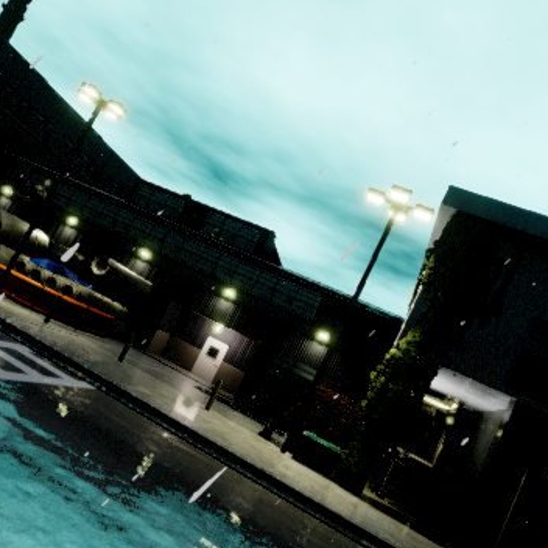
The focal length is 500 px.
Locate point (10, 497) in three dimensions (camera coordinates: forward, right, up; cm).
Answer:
(555, -311, -264)

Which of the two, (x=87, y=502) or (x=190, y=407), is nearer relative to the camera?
(x=87, y=502)

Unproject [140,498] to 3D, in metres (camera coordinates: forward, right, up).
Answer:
(7.48, -2.08, -3.52)

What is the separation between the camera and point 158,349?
30.1 m

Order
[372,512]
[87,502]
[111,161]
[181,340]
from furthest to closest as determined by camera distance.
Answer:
[111,161] → [181,340] → [372,512] → [87,502]

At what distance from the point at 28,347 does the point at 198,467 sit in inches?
272

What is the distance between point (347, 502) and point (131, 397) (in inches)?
269

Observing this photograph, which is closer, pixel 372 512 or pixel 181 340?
pixel 372 512

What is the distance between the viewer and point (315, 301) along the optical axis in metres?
27.9

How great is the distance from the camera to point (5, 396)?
900 cm

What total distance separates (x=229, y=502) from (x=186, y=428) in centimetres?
389

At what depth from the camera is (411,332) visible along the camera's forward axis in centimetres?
1697

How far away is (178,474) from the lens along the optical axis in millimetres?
9663

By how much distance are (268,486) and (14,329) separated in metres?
9.17

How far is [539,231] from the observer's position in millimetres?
16546

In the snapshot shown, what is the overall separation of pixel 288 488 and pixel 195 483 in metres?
3.47

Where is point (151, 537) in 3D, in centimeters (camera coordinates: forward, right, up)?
(638, -163, -353)

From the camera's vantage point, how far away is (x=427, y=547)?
1346cm

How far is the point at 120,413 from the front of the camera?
12159mm

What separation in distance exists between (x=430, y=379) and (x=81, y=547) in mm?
13696

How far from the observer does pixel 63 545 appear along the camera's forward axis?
514 cm

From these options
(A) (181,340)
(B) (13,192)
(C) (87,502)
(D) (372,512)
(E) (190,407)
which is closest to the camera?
(C) (87,502)
